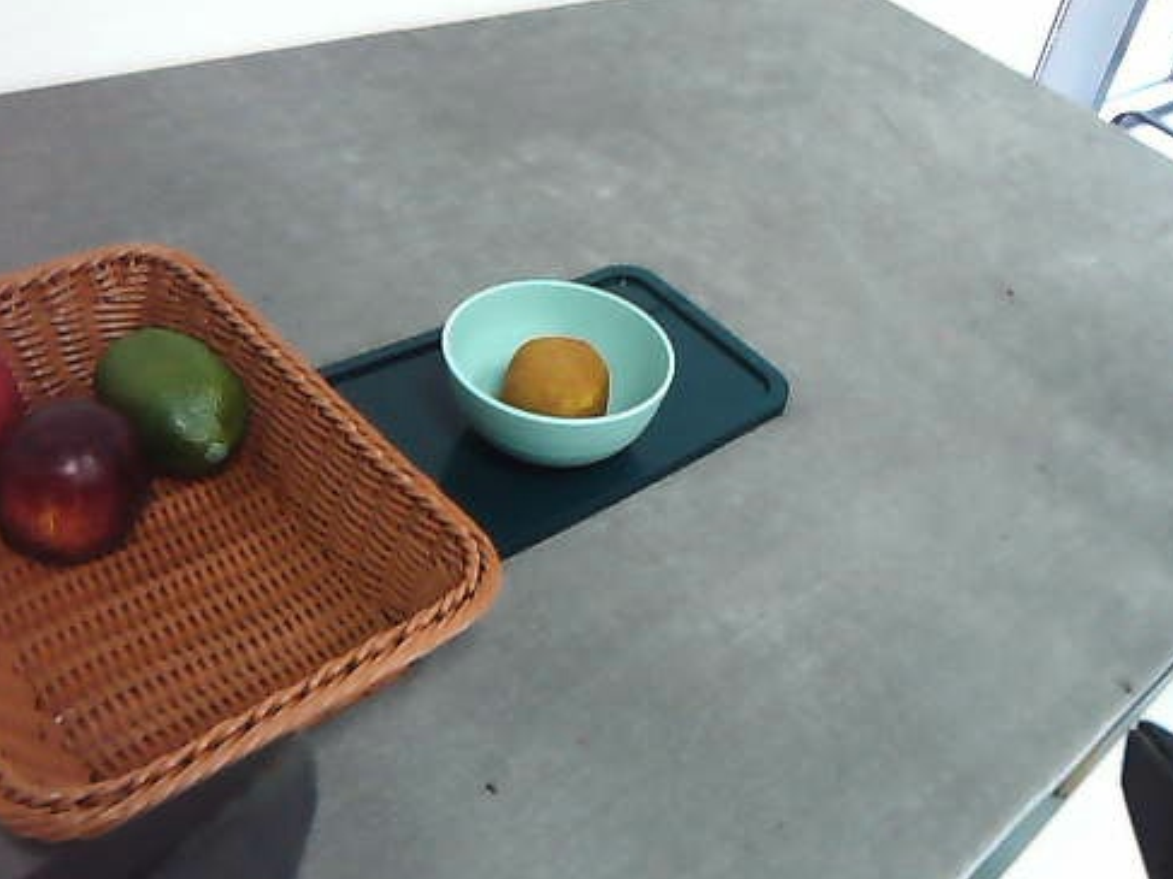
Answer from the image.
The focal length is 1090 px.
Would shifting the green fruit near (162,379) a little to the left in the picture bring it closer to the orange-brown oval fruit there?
no
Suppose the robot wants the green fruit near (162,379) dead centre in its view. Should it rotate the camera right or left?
left
